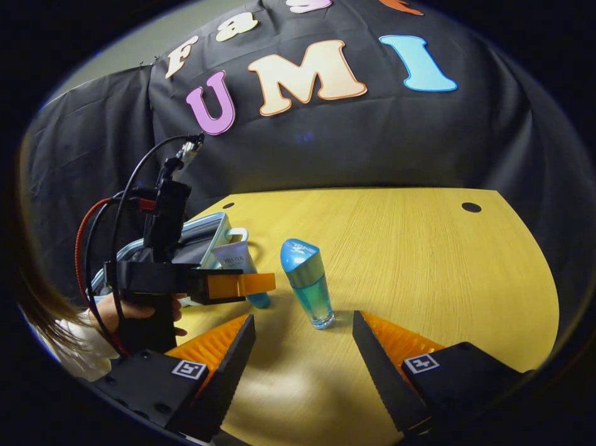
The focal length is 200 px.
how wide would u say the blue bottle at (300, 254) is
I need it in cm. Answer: roughly 3.4 cm
